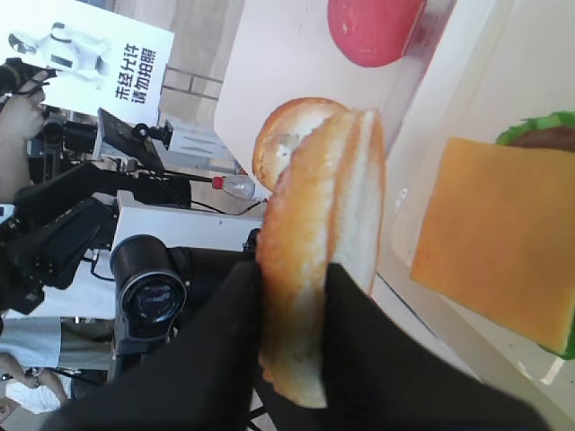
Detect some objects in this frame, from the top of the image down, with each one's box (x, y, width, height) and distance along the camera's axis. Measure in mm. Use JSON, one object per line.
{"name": "red round object", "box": [328, 0, 97, 67], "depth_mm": 314}
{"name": "white sign", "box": [0, 0, 173, 125], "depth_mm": 2648}
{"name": "white tray", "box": [378, 0, 197, 429], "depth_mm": 285}
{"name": "white tray", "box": [214, 0, 239, 181], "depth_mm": 558}
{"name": "green lettuce", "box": [496, 111, 79, 249], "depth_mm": 224}
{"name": "brown meat patty", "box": [509, 126, 66, 26], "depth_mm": 200}
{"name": "orange cheese slice", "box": [411, 138, 164, 214], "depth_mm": 214}
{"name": "clear plastic bottle", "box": [212, 175, 43, 25], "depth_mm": 1173}
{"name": "red round object", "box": [212, 177, 12, 12], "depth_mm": 1170}

